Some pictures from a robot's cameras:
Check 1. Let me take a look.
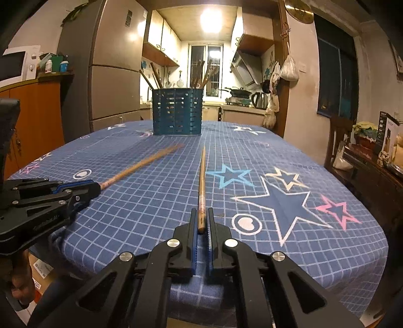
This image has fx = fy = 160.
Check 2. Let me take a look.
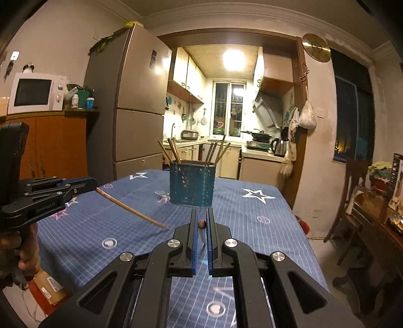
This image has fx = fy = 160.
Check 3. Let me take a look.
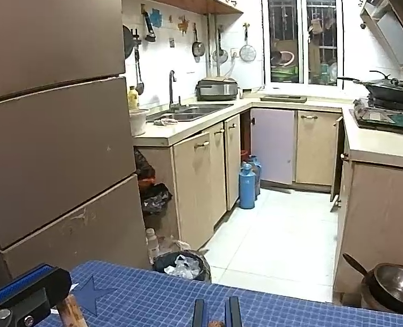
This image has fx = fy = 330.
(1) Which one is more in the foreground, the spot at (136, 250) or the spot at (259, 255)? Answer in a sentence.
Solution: The nearer one is the spot at (136, 250).
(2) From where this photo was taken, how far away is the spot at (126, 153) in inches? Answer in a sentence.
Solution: I'd estimate 42.3 inches.
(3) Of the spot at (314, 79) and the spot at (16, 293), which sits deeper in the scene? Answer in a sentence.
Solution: That would be the spot at (314, 79).
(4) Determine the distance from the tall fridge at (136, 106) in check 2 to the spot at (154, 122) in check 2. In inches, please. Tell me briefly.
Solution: Straight line: 10.1 inches.
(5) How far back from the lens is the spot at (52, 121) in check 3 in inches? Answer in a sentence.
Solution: Its depth is about 30.9 inches.
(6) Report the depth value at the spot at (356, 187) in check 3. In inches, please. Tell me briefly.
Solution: Maybe 47.5 inches.
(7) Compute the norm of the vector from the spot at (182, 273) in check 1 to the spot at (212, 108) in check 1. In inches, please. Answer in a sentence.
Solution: The distance is about 119.5 inches.
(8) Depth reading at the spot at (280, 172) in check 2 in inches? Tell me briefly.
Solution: 56.0 inches or so.
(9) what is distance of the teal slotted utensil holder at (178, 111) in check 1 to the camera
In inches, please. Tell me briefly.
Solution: Somewhere near 15.9 inches.
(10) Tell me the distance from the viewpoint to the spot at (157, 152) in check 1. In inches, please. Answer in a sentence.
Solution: The depth is 11.8 inches.
